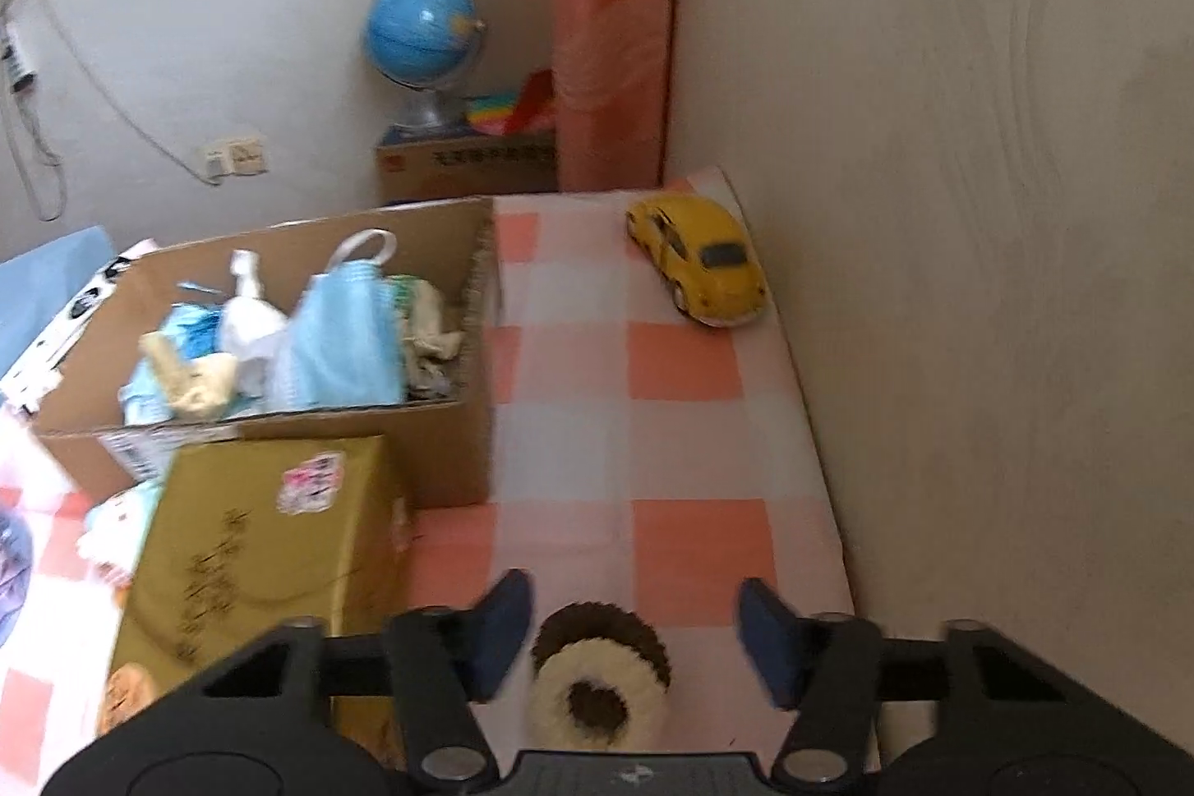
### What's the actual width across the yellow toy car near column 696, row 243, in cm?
5.1 centimeters or so.

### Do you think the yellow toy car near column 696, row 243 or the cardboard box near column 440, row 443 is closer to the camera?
The cardboard box is nearer the lens.

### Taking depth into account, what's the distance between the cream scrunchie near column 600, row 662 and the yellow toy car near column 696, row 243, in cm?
~22.3 centimeters

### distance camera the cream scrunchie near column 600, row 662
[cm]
Maybe 17.4 centimeters.

